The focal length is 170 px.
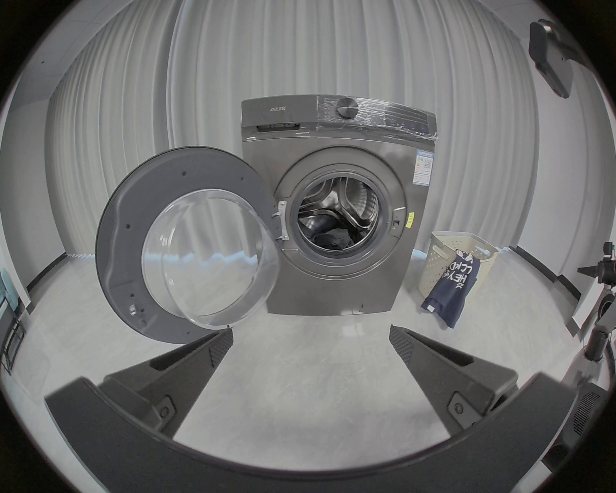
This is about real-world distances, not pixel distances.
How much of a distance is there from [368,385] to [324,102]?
0.896 metres

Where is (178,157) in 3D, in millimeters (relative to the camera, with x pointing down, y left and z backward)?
(-151, 222, -219)

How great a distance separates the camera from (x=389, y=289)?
662mm

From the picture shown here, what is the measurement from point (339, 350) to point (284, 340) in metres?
0.228

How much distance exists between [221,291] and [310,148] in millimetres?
440

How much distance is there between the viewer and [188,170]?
0.792ft

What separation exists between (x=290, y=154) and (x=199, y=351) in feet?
1.572

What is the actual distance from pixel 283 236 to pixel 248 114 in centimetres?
38.9

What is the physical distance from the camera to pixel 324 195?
30.21 inches

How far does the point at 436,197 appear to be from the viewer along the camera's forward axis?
1005 millimetres

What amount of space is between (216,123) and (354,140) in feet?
2.843

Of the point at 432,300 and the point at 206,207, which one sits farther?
the point at 432,300

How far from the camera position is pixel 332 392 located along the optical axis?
44.6cm

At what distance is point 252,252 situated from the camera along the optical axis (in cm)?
38.9

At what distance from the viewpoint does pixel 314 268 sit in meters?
0.616

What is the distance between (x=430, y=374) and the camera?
0.172 feet

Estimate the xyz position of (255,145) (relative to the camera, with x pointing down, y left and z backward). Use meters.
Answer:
(-0.284, 0.149, -0.418)

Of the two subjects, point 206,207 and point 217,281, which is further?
point 217,281

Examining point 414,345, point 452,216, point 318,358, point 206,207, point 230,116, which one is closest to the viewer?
point 414,345

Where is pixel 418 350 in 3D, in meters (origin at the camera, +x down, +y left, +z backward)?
(0.053, -0.055, -0.065)

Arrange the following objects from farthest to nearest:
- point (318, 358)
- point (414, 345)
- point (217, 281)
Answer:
point (318, 358), point (217, 281), point (414, 345)

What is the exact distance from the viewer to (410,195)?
1.554 feet

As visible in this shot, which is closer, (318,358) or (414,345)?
(414,345)
